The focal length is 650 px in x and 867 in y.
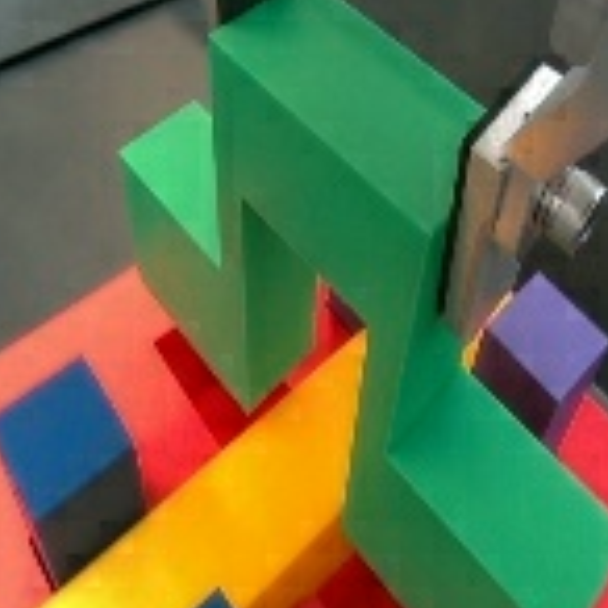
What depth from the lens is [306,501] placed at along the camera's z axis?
0.669 feet

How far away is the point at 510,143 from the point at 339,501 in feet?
0.416

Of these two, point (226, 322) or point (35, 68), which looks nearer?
point (226, 322)

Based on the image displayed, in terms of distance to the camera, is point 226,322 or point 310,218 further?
point 226,322

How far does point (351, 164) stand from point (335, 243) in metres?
0.016

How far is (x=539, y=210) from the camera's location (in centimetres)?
10.0

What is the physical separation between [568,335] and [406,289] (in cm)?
11.4

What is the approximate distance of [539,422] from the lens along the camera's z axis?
207 millimetres

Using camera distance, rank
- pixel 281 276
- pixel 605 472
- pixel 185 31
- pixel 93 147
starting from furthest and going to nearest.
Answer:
pixel 185 31 → pixel 93 147 → pixel 605 472 → pixel 281 276

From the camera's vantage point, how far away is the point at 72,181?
1.285 feet

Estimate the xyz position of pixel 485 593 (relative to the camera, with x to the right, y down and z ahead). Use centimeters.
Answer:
(4.0, 4.8, 14.1)

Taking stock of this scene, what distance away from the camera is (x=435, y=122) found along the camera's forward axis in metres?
0.124

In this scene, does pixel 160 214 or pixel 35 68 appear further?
pixel 35 68

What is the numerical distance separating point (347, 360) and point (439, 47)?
208 mm

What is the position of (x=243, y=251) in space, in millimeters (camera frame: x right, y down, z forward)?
(-15, -10, 164)

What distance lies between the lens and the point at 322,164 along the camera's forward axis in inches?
4.89

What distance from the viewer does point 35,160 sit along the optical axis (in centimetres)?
39.9

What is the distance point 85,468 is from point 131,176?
6.6 cm

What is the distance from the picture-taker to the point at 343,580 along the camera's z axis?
245 millimetres

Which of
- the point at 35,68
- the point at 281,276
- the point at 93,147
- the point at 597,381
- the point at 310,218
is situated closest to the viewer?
the point at 310,218

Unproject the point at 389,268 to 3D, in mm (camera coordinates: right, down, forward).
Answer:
(16, -5, 121)

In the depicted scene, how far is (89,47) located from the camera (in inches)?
18.13

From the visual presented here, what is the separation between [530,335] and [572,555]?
8.0 cm
